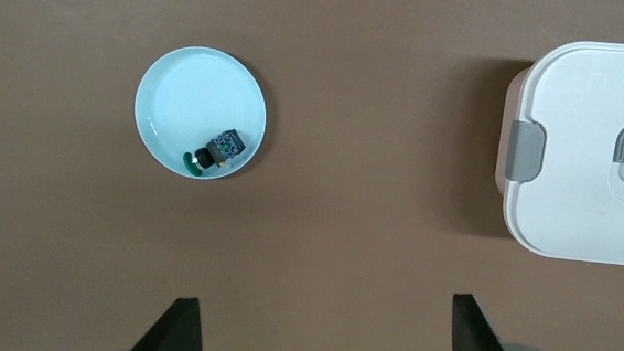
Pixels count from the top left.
Q1. How far do I need to slide sideways to line up with the box near (617, 159), in millimetres? Reply in plain English.
A1. Best guess: 286 mm to the right.

Q2. What depth would a depth sensor at the camera report for the box near (617, 159), in millimetres? Reply in plain English.
A2. Its depth is about 448 mm.

